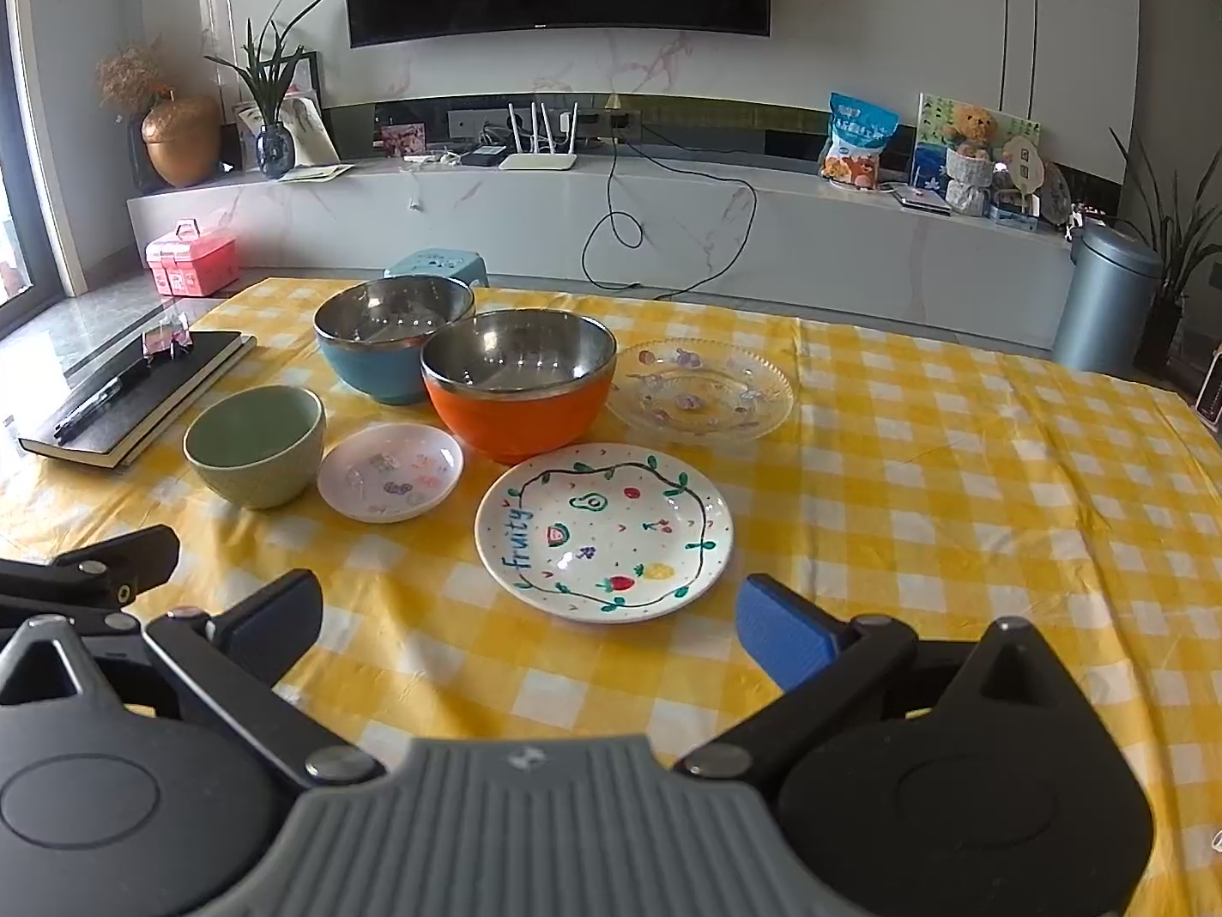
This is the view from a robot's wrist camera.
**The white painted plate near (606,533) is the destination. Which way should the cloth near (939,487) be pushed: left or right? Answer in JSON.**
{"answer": "left"}

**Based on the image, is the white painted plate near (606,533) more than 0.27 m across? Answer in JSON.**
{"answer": false}

